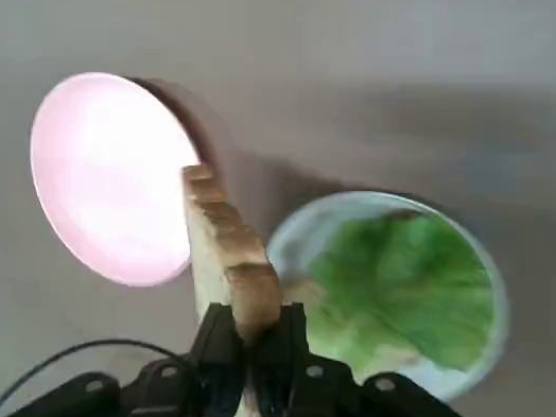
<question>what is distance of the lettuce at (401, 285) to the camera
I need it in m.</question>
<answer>0.28 metres</answer>
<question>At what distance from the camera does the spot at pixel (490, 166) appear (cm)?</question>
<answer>28 centimetres</answer>
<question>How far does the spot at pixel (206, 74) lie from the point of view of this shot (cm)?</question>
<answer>34 centimetres</answer>
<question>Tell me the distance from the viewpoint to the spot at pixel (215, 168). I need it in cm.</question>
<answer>36 centimetres</answer>
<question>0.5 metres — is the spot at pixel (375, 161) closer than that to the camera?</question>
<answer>yes</answer>
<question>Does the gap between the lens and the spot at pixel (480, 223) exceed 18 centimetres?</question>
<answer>yes</answer>
